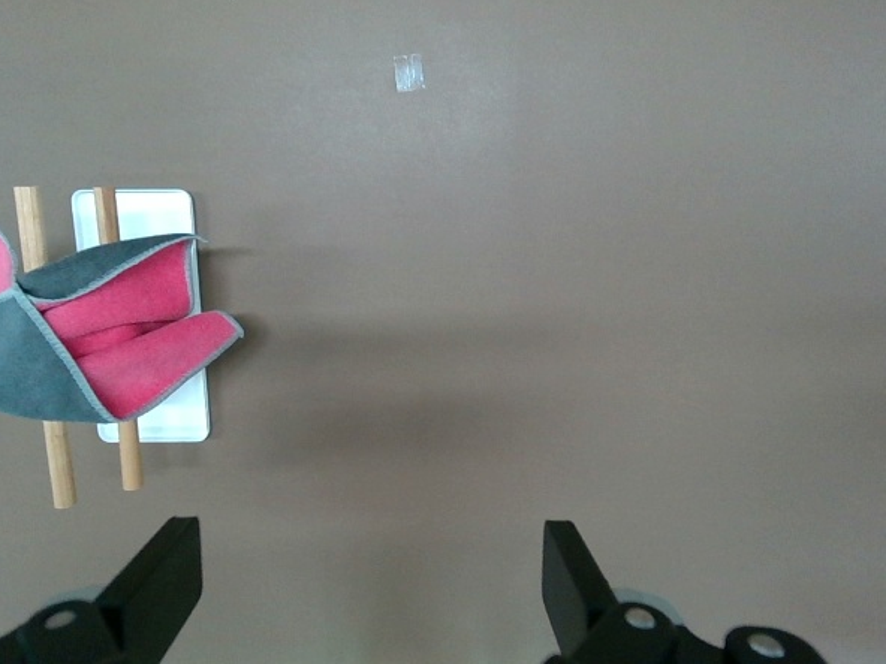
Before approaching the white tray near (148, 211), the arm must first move 22.6 centimeters left and 12.0 centimeters up.
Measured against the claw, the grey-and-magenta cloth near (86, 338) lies left.
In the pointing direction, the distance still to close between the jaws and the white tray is 36.4 centimeters.
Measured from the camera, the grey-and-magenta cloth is 41.4 centimeters away.
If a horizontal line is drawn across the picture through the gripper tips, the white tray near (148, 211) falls above it.
